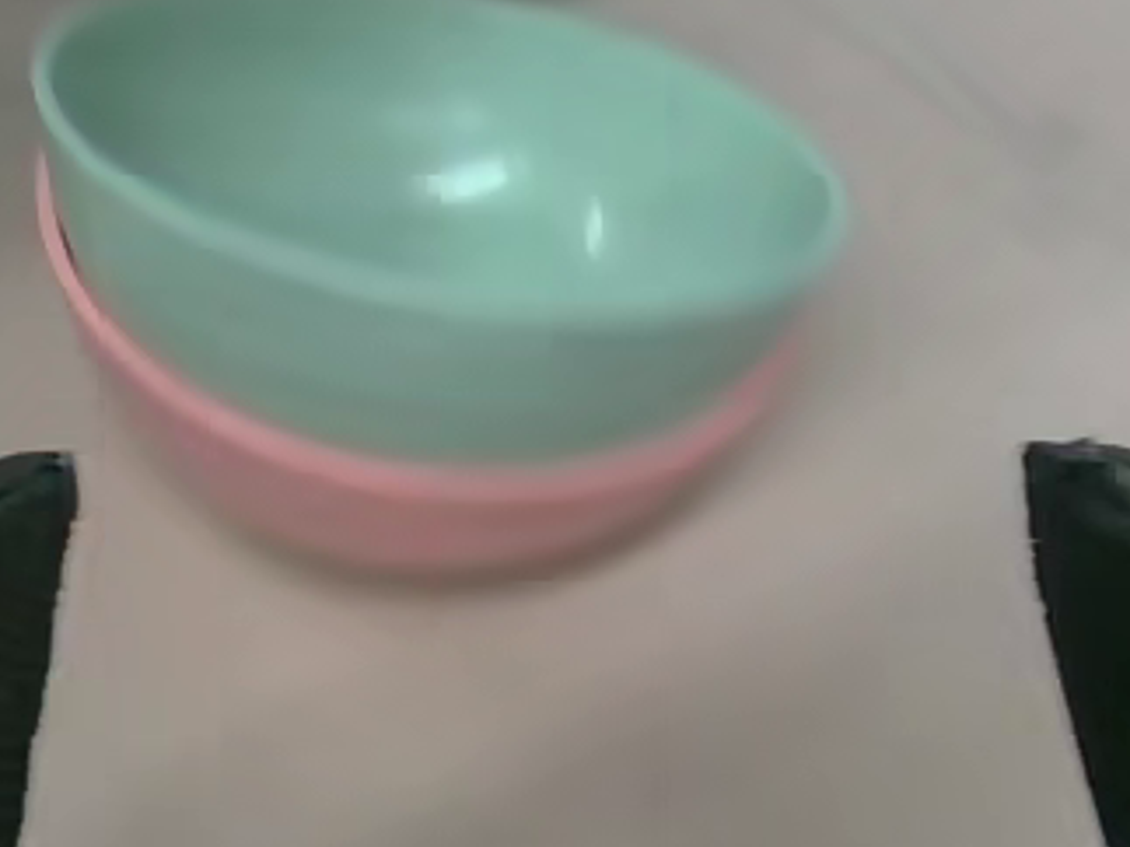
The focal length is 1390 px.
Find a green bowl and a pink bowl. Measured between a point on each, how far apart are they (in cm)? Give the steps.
Green bowl: at (414, 218), depth ≈ 29.8 cm
Pink bowl: at (376, 516), depth ≈ 22.1 cm
Offset across the image ≈ 5.5 cm
Depth offset = 29.8 - 22.1 = 7.7 cm
Total distance = √(offset across the image² + depth offset²) = √(5.5² + 7.7²) = 9.5 cm
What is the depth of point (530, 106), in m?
0.303
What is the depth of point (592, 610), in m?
0.248
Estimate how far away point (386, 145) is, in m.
0.303
